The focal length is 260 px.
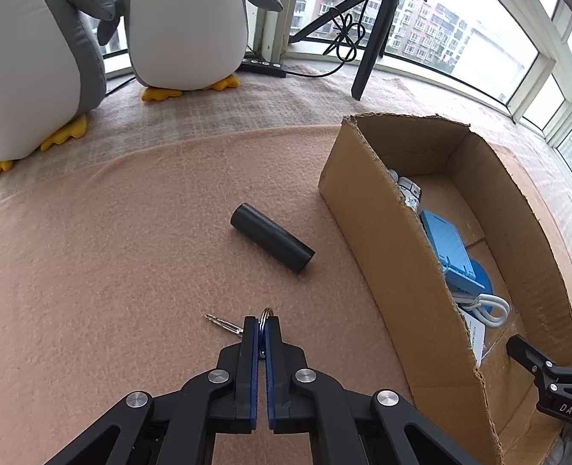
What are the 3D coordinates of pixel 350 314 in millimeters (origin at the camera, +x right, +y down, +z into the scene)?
(38, 47, 145)

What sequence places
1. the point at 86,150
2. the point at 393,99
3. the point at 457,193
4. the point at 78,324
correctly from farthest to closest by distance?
the point at 393,99 → the point at 457,193 → the point at 86,150 → the point at 78,324

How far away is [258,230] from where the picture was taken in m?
0.147

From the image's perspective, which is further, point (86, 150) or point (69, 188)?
point (86, 150)

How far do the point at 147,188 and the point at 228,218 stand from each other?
0.063 meters

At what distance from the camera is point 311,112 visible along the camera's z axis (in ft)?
0.804

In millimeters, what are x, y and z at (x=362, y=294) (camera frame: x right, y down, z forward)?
(47, 37, 153)

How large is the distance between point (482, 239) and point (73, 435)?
0.349 metres

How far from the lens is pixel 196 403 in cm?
5.9

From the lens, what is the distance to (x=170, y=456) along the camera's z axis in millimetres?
39

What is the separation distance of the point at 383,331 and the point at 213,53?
266mm

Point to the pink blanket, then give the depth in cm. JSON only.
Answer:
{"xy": [95, 271], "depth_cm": 12.6}

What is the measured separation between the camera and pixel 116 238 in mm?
139

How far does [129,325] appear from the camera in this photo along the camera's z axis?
0.381 ft

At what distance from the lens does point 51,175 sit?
15.6 cm

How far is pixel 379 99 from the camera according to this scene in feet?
1.013

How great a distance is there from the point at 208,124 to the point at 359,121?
13.1 cm

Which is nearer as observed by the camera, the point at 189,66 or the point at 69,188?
the point at 69,188
